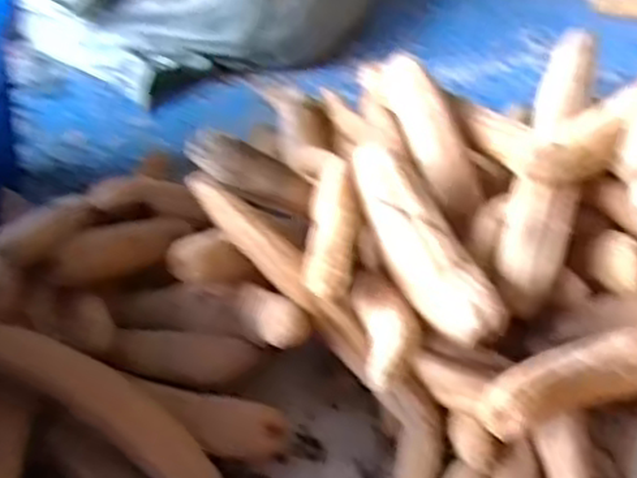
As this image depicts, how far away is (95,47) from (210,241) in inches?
51.56

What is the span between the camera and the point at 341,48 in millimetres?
2343

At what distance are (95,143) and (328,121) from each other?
23.78 inches

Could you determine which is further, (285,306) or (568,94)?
(568,94)

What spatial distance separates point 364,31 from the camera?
245.9 centimetres

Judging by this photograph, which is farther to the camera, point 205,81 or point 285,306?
point 205,81

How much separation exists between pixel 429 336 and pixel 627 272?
1.072ft

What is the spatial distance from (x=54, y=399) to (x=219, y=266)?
273 millimetres

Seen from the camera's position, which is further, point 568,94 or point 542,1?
point 542,1

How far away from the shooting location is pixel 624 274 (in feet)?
3.705

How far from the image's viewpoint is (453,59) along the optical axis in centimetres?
227.8

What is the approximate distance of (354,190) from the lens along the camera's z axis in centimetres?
115.1

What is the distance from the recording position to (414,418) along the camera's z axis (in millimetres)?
1015

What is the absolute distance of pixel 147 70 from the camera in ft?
6.535

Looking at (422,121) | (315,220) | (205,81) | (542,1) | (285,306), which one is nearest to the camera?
(285,306)

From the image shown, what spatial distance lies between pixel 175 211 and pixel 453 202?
47.3 cm

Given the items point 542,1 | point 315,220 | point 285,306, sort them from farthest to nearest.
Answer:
1. point 542,1
2. point 315,220
3. point 285,306

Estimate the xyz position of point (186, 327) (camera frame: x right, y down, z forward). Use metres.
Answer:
(-0.197, 0.133, 1.220)

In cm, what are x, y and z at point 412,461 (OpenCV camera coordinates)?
(12.0, 28.5, 102.9)

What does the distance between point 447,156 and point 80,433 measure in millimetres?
699

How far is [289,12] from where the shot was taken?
82.33 inches

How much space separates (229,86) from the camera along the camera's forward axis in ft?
6.659

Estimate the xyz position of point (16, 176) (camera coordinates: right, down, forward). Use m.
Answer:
(-0.640, -0.132, 1.738)
